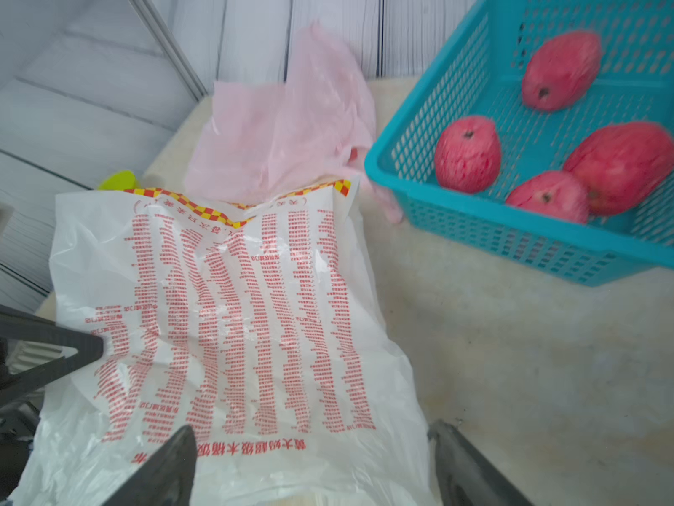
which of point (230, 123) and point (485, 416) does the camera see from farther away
point (230, 123)

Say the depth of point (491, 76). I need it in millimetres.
418 millimetres

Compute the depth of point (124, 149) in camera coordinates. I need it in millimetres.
617 millimetres

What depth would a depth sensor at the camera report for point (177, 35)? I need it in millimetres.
642 millimetres

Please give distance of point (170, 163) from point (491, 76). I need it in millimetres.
599 millimetres

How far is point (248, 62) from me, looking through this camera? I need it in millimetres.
642 millimetres

